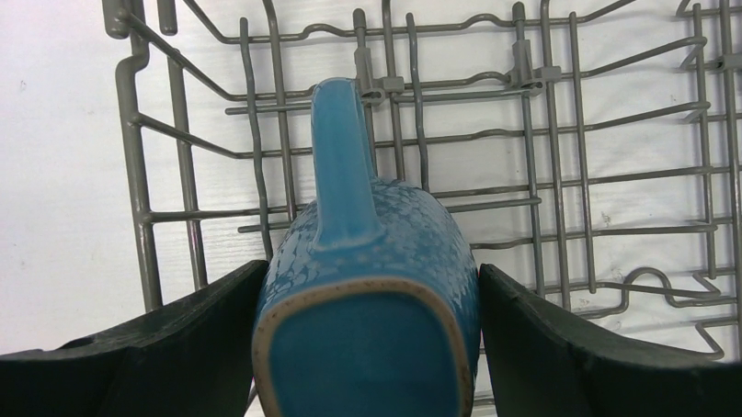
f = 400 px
What's the z-distance of the light-blue mug from the camera (metres)? Round it.
=> 0.09 m or so.
